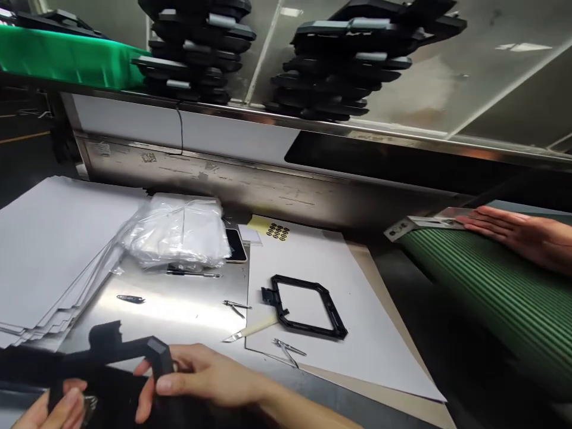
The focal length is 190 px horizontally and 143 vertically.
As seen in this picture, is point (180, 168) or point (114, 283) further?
point (180, 168)

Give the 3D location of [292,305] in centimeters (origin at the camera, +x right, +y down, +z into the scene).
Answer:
(1.1, 27.2, 48.3)

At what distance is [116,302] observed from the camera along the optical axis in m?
0.281

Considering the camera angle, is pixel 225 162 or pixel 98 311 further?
pixel 225 162

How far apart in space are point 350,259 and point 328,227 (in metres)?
0.153

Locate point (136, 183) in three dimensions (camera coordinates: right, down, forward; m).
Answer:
(-0.496, -0.151, 0.532)

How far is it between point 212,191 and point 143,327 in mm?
508

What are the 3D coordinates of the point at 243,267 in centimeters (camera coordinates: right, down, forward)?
(-10.2, 18.5, 50.3)

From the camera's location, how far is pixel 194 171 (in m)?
0.537

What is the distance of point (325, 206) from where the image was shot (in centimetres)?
74.0

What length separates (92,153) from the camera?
0.413 meters

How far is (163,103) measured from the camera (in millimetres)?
262

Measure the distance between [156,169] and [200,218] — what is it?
0.278 m

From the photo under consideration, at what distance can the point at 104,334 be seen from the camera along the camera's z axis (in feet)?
0.482

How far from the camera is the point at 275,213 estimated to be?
0.727 m

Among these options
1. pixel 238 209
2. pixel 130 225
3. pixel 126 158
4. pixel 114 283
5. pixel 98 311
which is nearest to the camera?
pixel 98 311

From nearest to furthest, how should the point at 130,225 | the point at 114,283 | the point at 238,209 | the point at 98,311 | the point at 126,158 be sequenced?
1. the point at 98,311
2. the point at 114,283
3. the point at 130,225
4. the point at 126,158
5. the point at 238,209

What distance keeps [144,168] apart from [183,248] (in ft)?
1.285

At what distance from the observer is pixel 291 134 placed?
519 mm

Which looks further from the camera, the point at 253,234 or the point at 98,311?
the point at 253,234

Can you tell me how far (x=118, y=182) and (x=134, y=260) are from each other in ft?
1.363

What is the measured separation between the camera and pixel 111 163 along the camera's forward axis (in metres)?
0.450

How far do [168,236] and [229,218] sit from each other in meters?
0.278
